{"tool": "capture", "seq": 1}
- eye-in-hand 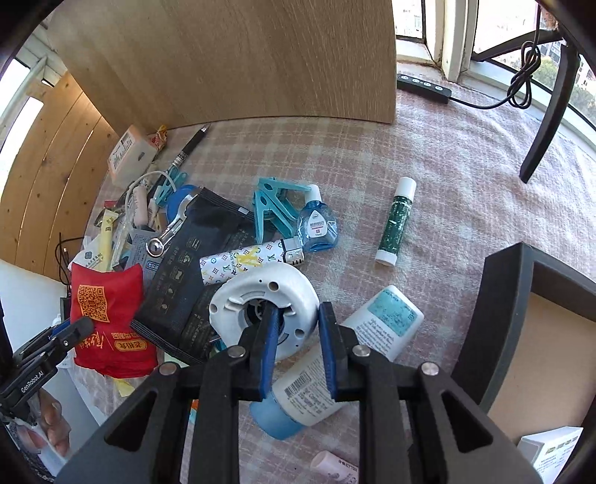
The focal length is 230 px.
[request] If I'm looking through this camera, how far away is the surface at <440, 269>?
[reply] 14.8 centimetres.
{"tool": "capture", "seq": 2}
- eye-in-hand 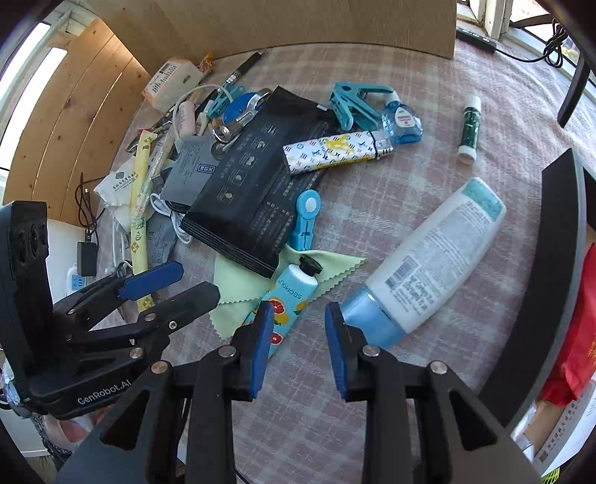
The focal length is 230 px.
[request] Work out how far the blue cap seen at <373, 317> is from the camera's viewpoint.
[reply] 12.3 centimetres.
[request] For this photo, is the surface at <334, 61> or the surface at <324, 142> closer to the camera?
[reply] The surface at <324, 142>.
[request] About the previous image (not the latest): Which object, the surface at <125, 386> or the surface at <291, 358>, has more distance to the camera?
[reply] The surface at <125, 386>.
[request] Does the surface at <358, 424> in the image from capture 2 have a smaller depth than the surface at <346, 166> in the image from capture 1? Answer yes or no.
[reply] Yes.
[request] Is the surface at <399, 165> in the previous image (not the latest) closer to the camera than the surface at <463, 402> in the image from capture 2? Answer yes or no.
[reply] No.
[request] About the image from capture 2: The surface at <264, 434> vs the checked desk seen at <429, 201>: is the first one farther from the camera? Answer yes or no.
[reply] Yes.
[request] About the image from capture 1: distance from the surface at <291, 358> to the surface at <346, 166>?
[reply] 16.7 centimetres.
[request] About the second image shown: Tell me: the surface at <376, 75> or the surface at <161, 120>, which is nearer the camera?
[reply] The surface at <376, 75>.
